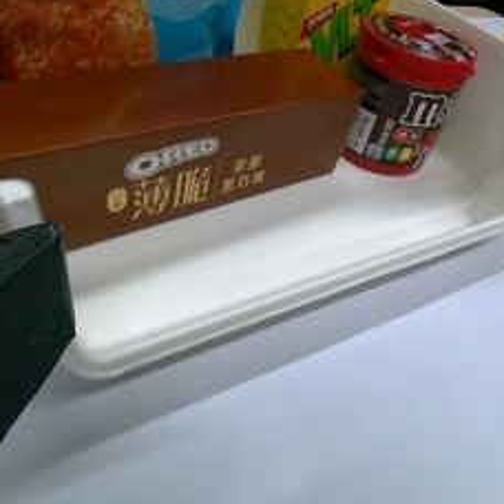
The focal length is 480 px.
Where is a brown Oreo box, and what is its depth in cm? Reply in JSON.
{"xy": [138, 149], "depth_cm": 18.2}
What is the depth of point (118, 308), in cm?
18.7
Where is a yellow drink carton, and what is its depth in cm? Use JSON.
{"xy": [326, 16], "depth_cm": 27.3}
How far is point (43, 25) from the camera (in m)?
0.183
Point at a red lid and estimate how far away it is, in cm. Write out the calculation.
Location: (421, 47)
Opposite edges: (363, 33), (474, 70)
Size in the image = sqrt((474 - 363)^2 + (70 - 33)^2) = 117 px
Physical size ≈ 6.1 cm
Distance from the camera = focal length * physical size / size in the image = 480 * 6.1 / 117 = 25.0 cm
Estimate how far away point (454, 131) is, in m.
0.301
